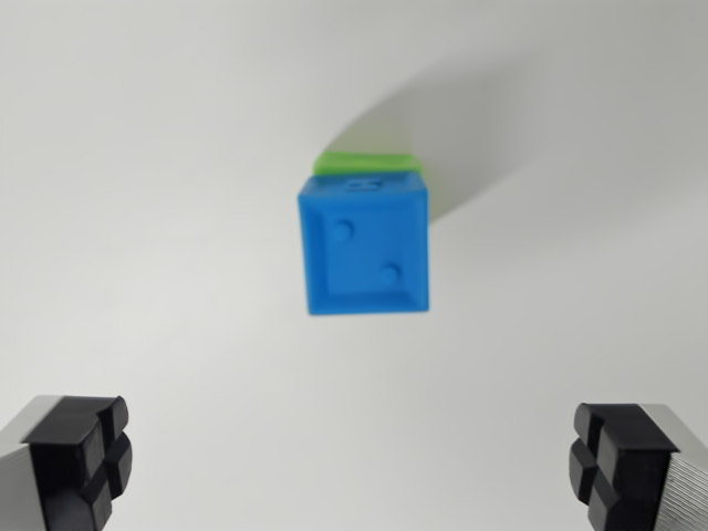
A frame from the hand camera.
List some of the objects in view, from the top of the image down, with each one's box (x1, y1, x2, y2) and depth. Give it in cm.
green block: [313, 152, 423, 176], 31.6 cm
blue plastic cube: [299, 171, 428, 314], 23.6 cm

